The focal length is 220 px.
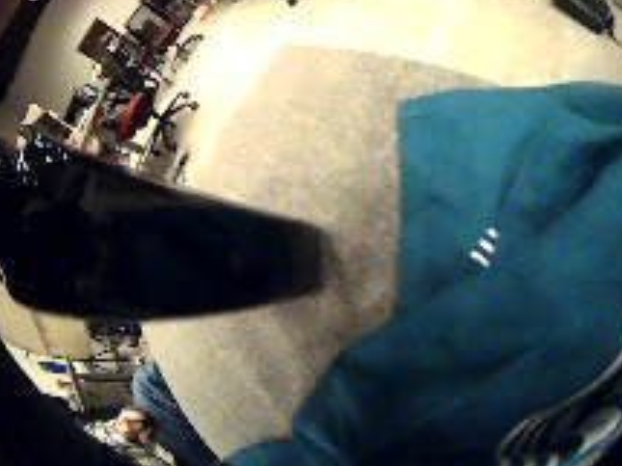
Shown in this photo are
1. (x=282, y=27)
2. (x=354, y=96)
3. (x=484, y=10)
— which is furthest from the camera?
(x=282, y=27)

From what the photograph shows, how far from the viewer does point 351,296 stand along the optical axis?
12.9 centimetres

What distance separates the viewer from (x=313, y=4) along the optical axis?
905 millimetres

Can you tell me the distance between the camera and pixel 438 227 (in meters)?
0.099

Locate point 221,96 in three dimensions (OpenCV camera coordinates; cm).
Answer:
(-64.4, -90.2, 124.6)

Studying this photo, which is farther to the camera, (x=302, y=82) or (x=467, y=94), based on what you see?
(x=302, y=82)

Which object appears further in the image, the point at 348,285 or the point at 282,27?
the point at 282,27

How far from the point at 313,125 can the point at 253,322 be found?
0.161m

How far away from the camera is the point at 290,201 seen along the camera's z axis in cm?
15.8

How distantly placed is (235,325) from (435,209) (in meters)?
0.174

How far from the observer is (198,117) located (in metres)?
1.377

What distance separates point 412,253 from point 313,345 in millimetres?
86

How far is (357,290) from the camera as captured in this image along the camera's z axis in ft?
0.418

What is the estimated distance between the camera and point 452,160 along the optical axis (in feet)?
0.315

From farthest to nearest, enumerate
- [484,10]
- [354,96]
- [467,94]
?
[484,10] → [354,96] → [467,94]

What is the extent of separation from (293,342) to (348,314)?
0.156 ft

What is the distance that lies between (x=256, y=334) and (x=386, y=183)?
0.146m

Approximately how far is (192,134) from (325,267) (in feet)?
5.526

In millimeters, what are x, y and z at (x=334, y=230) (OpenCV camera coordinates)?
(14, -1, 138)

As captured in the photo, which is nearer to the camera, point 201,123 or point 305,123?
point 305,123

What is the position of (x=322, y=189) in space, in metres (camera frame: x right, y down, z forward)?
(0.008, -0.029, 0.145)

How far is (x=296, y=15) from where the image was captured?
97.1 centimetres

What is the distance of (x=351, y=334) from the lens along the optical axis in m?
0.126
